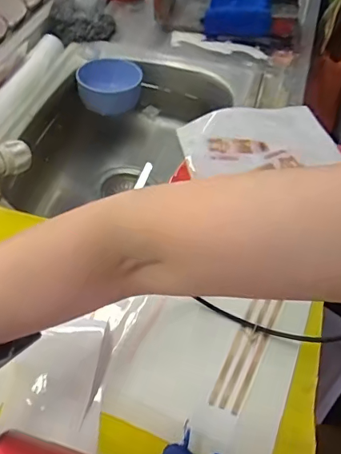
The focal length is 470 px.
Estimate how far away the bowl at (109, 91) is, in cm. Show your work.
Endpoints: (75, 79), (142, 79)
Real span ≈ 12.1 cm
Apparent span = 142 - 75 = 67 px
Distance from the camera = focal length × real span / apparent span = 470 × 12.1 / 67 = 84.9 cm
